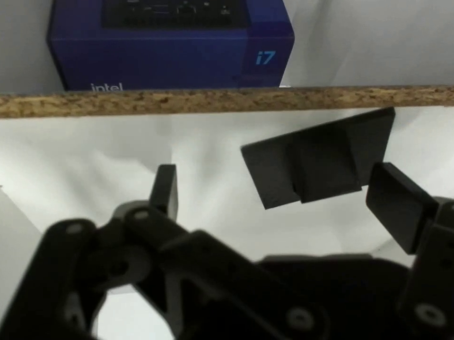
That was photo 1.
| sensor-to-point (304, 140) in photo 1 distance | 16.1 centimeters |
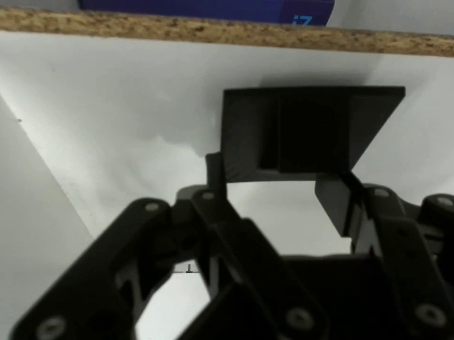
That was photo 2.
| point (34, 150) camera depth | 16.5 centimeters |
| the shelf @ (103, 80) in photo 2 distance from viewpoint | 13.7 centimeters |
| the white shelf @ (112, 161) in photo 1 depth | 16.1 centimeters |
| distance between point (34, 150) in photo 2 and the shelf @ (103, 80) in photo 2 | 5.8 centimeters |
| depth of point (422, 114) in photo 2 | 16.8 centimeters |
